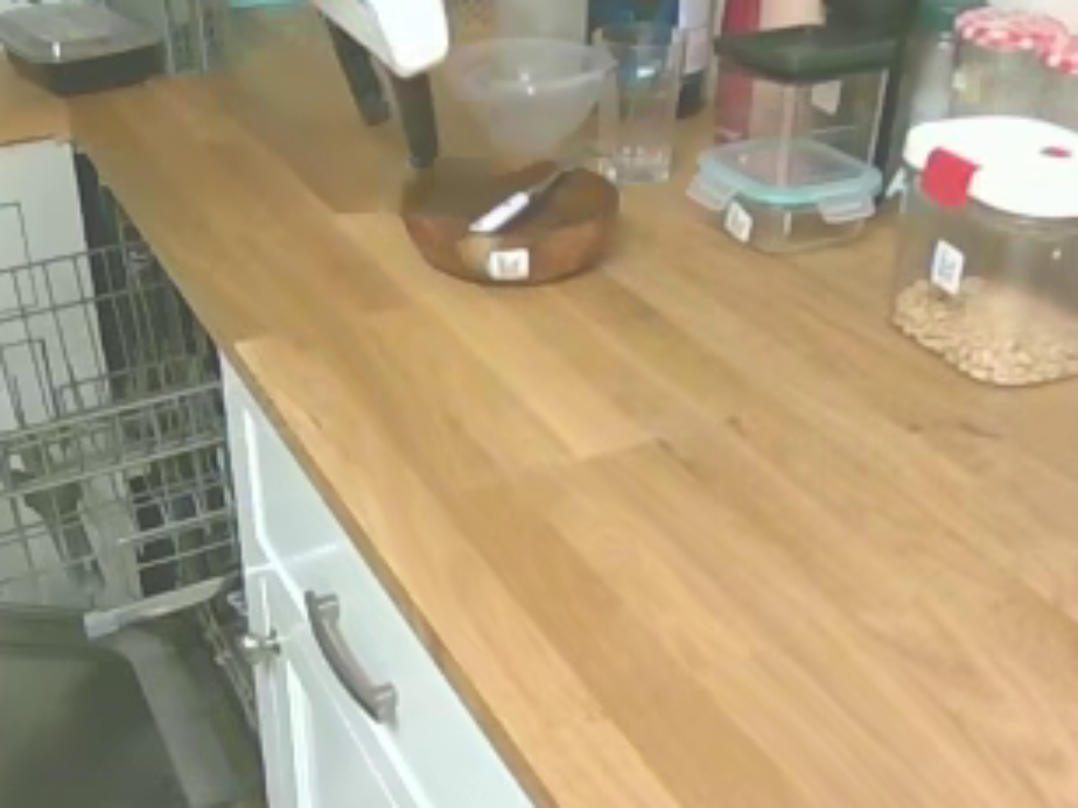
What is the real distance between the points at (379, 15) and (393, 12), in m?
0.009
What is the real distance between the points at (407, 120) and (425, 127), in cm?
1.7
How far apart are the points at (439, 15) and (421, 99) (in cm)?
8.4
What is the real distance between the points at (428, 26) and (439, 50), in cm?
1.8
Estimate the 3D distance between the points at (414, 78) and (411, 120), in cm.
3.3
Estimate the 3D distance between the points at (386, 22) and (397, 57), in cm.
2.5
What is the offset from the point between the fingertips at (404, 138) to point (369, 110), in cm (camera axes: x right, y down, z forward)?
-2.8, -2.5, 2.1
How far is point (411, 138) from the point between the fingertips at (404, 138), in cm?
5.8
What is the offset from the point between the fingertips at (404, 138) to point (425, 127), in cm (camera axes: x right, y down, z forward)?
1.8, 0.3, -5.6
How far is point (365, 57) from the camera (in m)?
1.012
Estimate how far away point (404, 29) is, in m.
0.860
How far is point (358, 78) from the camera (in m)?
1.018
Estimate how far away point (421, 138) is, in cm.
96.2
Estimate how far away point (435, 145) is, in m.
0.973
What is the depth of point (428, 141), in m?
0.968
